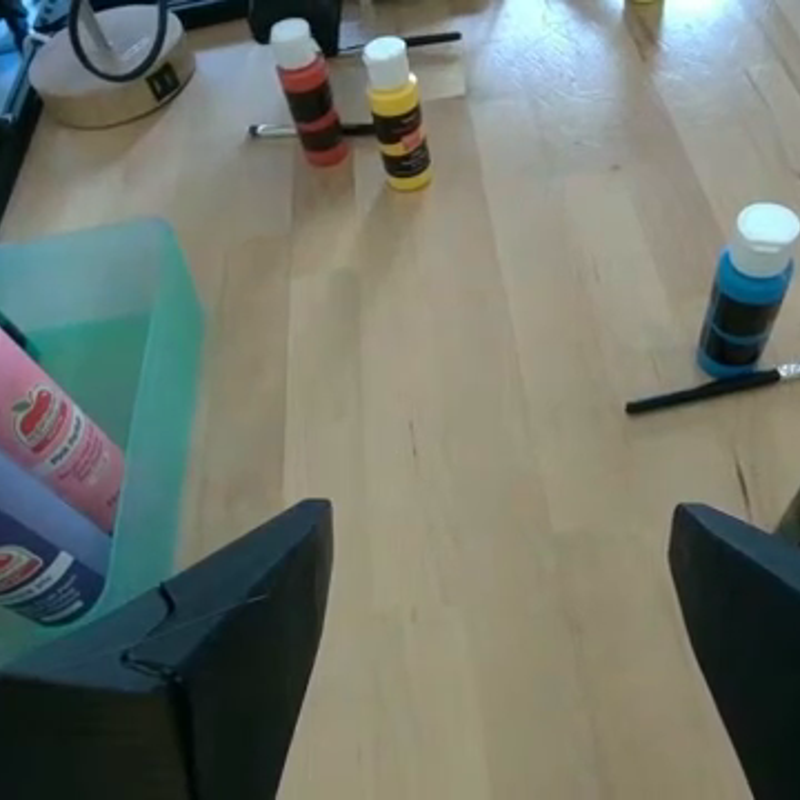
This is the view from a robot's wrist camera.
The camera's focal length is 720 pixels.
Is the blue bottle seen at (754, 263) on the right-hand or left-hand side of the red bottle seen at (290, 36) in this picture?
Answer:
right
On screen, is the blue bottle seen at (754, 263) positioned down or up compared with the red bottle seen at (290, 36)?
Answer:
down
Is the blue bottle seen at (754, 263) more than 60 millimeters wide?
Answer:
no
